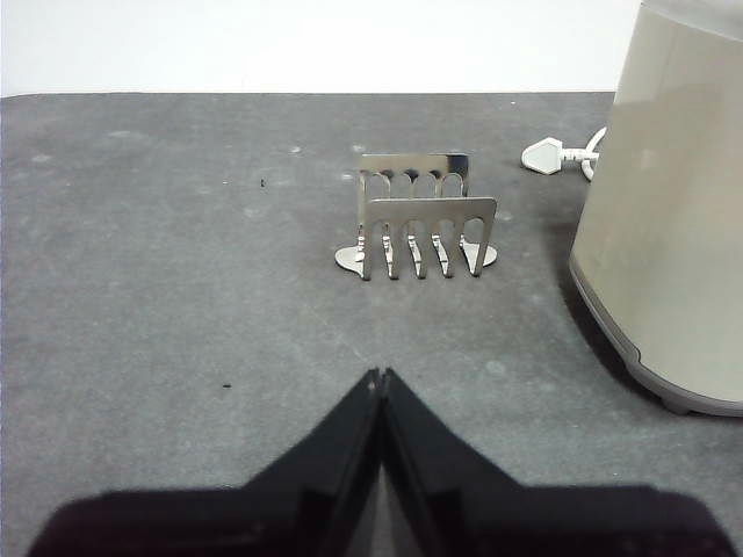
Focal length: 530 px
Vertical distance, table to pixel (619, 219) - 75 mm
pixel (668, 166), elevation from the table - 114 mm
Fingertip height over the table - 104 mm
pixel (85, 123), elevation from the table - 0 mm
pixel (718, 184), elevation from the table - 118 mm
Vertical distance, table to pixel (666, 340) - 42 mm
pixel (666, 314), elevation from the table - 54 mm
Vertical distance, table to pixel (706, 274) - 81 mm
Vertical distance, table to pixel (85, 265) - 0 mm
